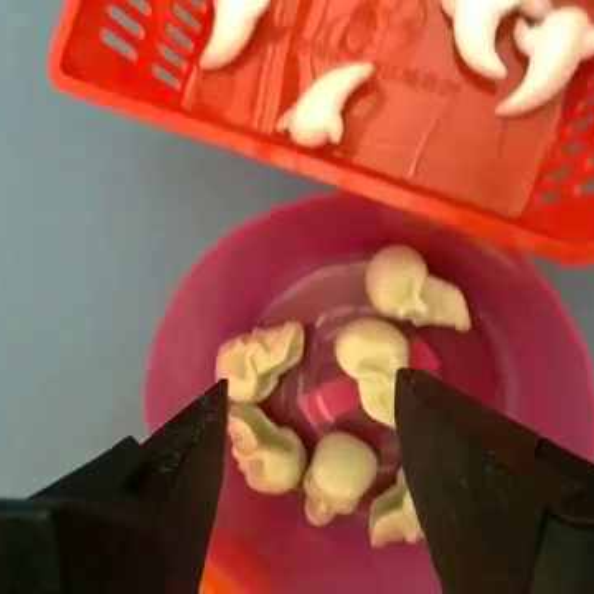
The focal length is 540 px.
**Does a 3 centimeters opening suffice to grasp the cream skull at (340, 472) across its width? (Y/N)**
Y

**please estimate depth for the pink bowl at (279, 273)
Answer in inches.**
7.3 inches

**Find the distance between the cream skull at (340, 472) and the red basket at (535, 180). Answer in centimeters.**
11.1 centimeters

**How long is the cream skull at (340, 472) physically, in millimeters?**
32 millimeters

